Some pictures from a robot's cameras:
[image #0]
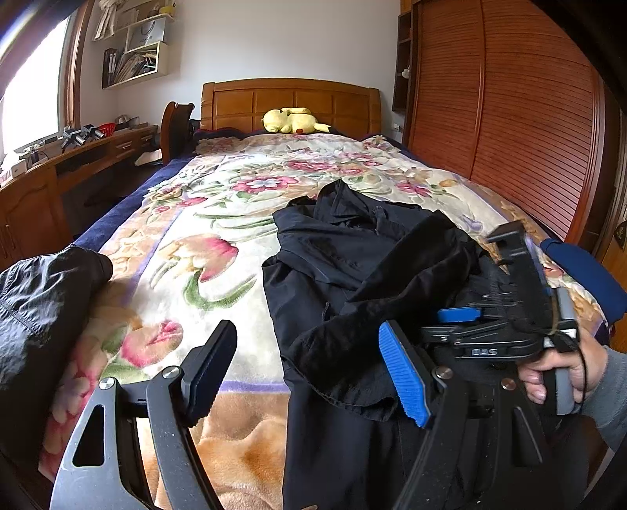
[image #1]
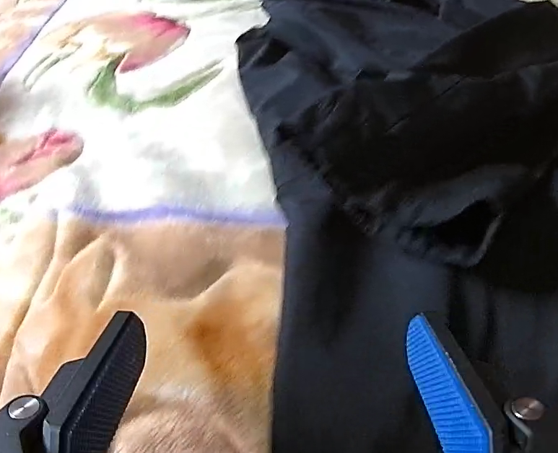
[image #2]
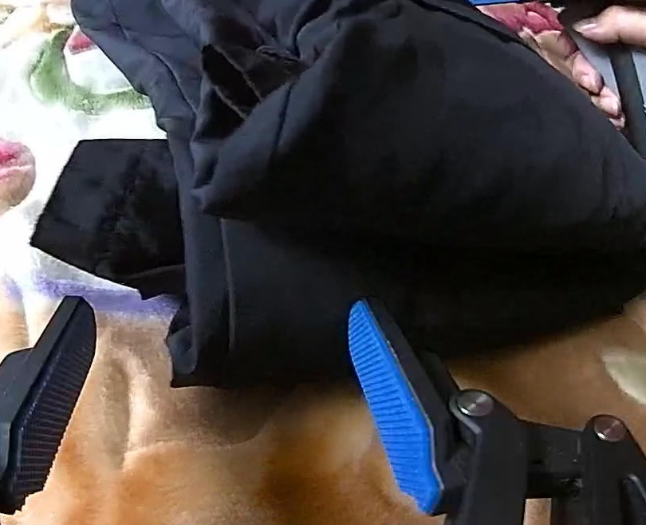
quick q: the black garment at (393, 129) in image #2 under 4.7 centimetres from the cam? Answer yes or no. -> no
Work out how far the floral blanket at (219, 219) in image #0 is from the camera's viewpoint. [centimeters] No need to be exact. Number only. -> 49
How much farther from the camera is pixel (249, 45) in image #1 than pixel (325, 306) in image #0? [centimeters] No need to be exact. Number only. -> 5
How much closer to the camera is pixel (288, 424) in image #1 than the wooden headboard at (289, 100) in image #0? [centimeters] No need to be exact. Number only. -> 137
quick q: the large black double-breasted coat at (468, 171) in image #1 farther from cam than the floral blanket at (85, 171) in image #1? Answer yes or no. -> no
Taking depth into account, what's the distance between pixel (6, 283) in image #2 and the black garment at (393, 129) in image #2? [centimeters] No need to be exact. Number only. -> 13
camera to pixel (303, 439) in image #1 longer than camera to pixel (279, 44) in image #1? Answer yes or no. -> no
